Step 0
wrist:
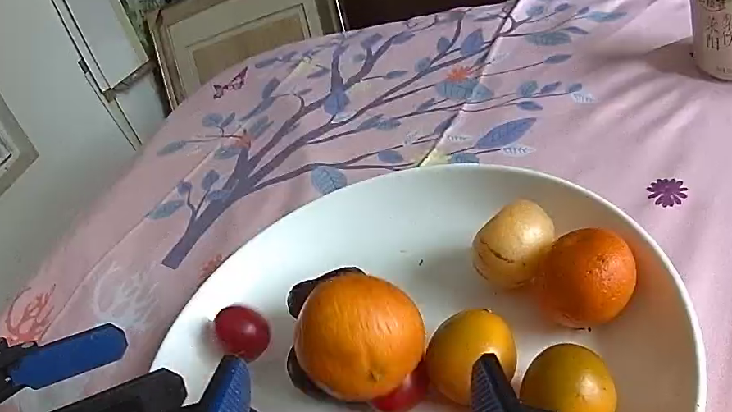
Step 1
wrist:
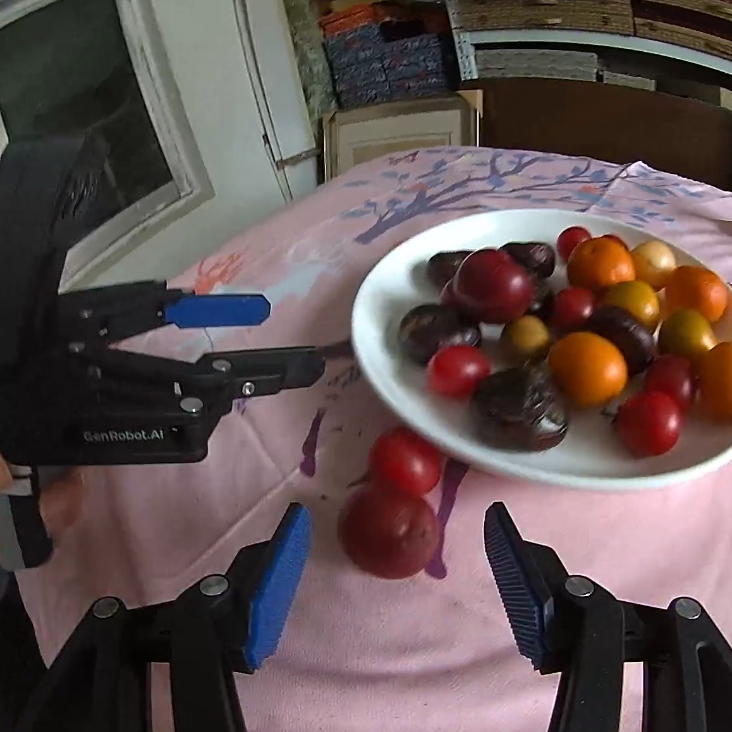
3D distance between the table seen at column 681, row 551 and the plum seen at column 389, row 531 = 0.128 metres
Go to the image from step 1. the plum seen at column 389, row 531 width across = 0.038 metres
